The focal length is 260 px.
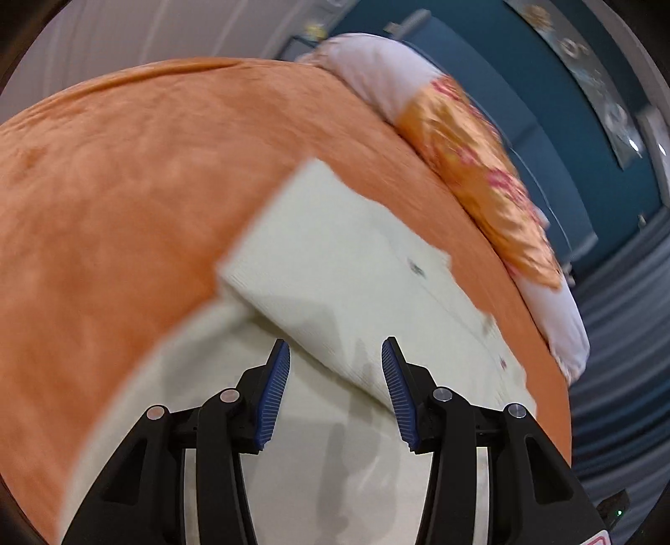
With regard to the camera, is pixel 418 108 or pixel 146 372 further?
pixel 418 108

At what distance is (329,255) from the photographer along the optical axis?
0.19m

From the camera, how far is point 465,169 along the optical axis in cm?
59.4

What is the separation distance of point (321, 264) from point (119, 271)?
13.5cm

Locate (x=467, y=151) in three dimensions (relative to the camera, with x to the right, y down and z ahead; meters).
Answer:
(0.355, -0.353, 0.566)

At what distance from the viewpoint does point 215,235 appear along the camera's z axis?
0.16m

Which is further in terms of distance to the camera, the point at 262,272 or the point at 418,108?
the point at 418,108

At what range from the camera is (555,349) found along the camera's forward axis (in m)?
0.74

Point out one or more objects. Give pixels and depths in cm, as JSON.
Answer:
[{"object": "cream-white garment", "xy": [335, 268], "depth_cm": 19.2}, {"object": "orange blanket", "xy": [126, 168], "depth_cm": 12.8}]

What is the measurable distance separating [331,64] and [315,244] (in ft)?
2.28

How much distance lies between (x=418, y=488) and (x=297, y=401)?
0.424 ft

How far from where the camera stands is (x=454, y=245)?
17.15 inches

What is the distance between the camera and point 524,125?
3.262ft

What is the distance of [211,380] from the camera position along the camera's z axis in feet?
0.38

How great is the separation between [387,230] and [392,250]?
2.8 centimetres

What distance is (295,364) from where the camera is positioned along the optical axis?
5.96 inches

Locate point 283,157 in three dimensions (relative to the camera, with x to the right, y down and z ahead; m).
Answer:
(-0.054, -0.132, 0.245)

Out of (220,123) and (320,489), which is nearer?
(320,489)
